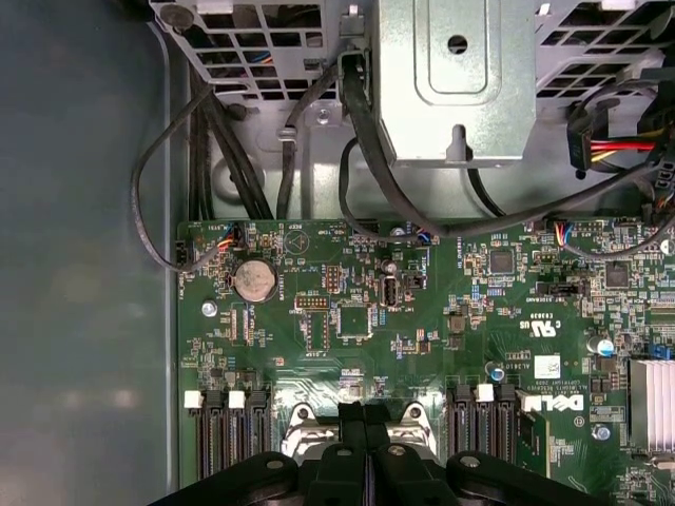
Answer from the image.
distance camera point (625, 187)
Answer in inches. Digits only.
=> 8.7
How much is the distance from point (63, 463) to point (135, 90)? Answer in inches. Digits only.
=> 5.6
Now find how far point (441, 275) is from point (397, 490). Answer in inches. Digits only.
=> 5.2
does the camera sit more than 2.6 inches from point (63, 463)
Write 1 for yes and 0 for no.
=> 1
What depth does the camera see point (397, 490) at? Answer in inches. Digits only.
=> 3.5
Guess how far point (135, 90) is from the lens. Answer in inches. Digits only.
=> 6.8
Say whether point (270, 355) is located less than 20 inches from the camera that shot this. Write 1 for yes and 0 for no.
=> 1
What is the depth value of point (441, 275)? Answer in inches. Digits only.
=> 8.2
